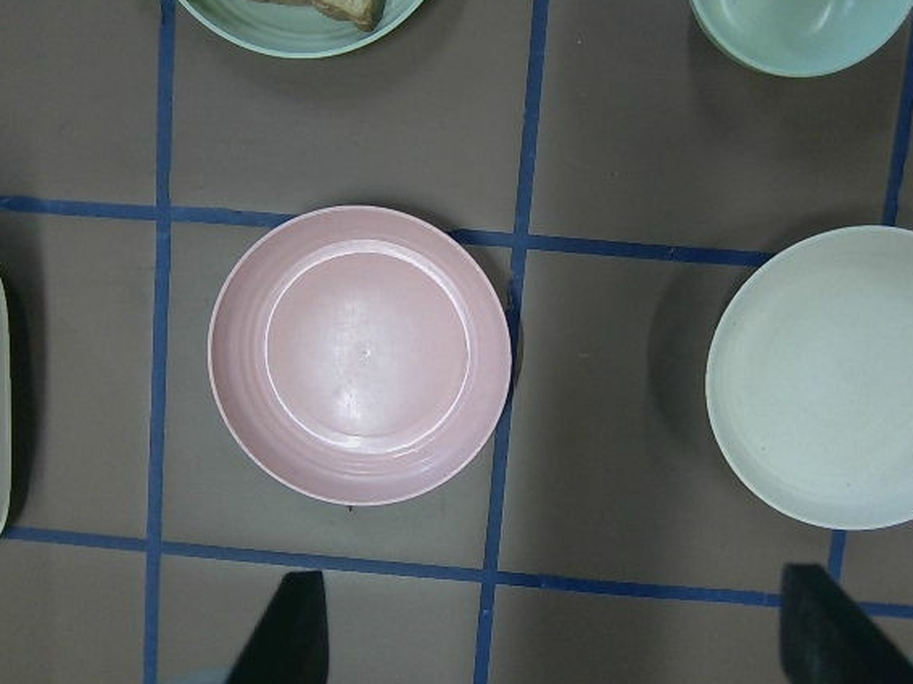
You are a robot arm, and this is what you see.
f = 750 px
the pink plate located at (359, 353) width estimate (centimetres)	20.4
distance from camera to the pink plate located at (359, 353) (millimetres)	516
